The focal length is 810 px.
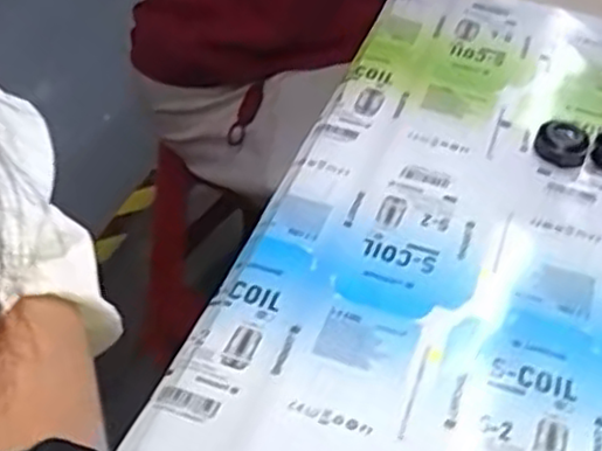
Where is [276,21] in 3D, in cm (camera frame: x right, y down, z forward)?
(-2.2, -18.5, 73.8)

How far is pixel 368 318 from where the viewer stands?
1.208 ft

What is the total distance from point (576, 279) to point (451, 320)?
72mm

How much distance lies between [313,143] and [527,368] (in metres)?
0.181

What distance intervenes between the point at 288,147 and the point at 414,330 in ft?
1.384

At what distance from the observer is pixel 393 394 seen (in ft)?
1.111

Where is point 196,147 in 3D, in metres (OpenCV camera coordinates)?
(-0.106, -0.079, 0.831)

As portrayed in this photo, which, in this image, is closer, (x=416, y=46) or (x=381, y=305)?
(x=381, y=305)

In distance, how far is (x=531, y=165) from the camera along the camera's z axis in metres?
0.452

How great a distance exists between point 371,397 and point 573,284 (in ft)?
0.409

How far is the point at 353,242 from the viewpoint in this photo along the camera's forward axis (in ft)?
1.329

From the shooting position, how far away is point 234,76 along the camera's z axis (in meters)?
0.792

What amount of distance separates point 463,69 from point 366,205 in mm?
153

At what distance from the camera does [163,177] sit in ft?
3.474

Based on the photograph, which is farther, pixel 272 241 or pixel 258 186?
pixel 258 186

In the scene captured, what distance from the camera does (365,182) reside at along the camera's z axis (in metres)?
0.435

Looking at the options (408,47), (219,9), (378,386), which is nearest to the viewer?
(378,386)

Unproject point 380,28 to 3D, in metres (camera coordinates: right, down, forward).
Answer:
(0.054, -0.133, 0.544)

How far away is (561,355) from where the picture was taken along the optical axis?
1.171ft

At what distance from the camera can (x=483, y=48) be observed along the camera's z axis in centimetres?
54.1

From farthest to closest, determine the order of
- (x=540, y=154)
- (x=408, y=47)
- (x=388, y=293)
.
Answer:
(x=408, y=47), (x=540, y=154), (x=388, y=293)

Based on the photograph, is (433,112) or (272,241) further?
(433,112)

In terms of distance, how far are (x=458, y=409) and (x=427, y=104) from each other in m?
0.217
